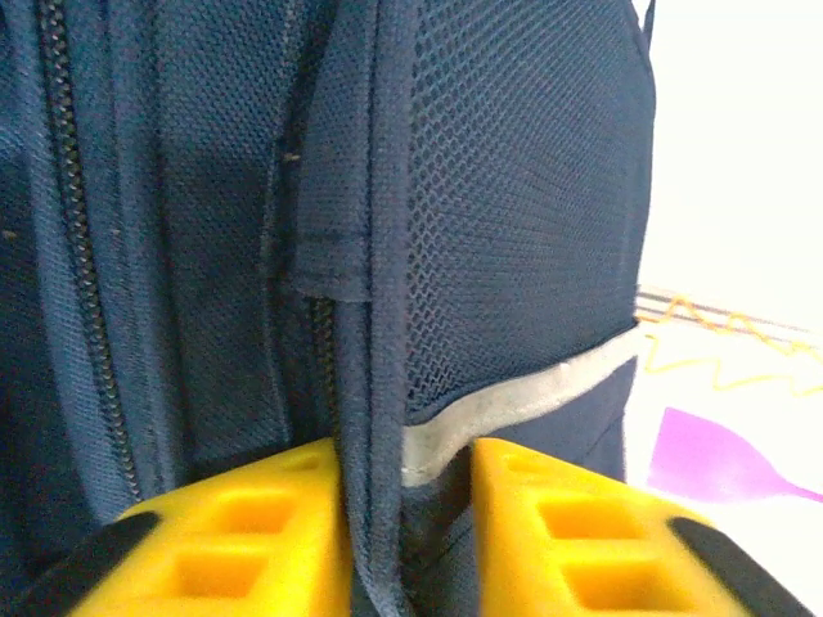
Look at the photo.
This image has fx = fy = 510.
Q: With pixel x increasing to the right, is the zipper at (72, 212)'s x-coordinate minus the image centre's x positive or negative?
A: Negative.
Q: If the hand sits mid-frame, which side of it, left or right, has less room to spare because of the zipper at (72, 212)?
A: Left.
